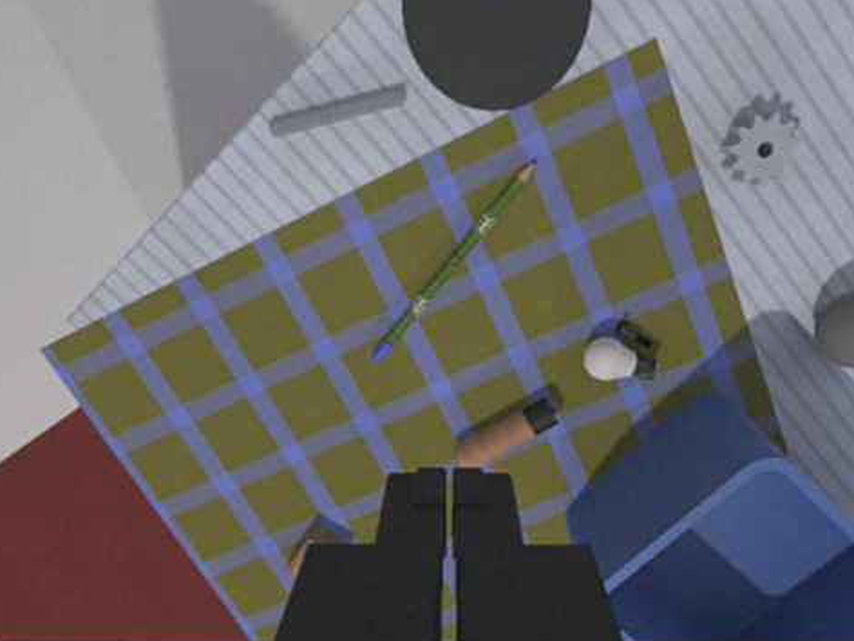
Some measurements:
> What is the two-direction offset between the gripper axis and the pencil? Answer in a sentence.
That's 0.002 meters right and 0.010 meters up.
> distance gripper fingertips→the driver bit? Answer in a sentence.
The driver bit is 0.258 meters away.
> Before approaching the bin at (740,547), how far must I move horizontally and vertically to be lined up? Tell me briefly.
0.193 meters right and 0.179 meters down, then it's aligned.
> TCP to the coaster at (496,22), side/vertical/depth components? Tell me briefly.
0.023 meters right, 0.129 meters up and 0.237 meters forward, gripper frame.
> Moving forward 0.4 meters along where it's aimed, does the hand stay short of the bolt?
Nope.
